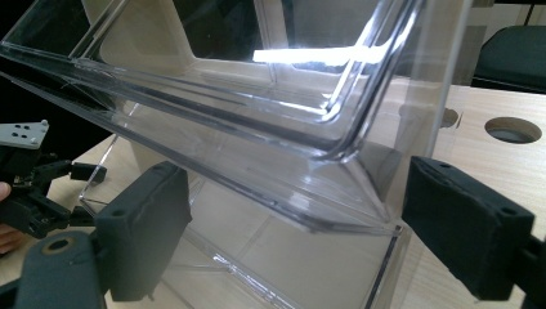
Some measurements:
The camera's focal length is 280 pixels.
Q1. Estimate the extra distance from the camera to the spot at pixel (545, 213) compared with the spot at pixel (488, 223). Answer in cm. Just the number.
A1. 17.6

Q2. Which has the lower depth value, the spot at pixel (135, 207) or the spot at pixel (224, 276)?
A2. spot at pixel (135, 207)

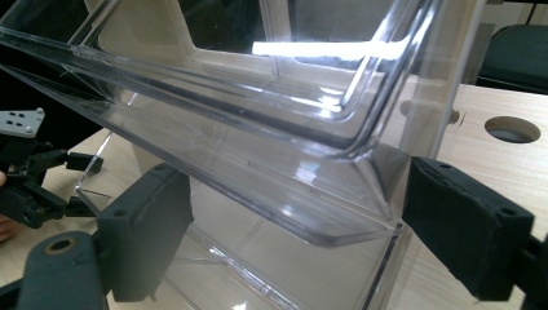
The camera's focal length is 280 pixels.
Q3. Estimate the extra distance from the camera to the spot at pixel (76, 159) compared with the spot at pixel (40, 271). Answer in cm. Just the number.
A3. 33.0

Q4. Which has the lower depth value, the spot at pixel (159, 240) or the spot at pixel (418, 295)?
A4. spot at pixel (159, 240)

